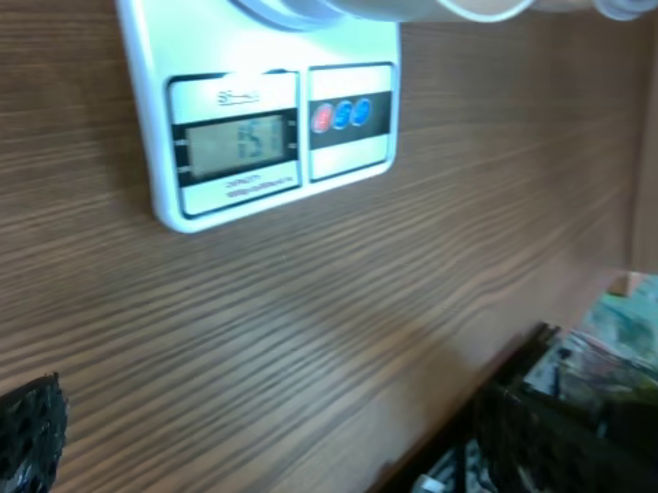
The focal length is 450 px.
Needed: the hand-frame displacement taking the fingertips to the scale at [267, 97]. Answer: left: 0.6 cm, up: 4.6 cm and forward: 12.9 cm
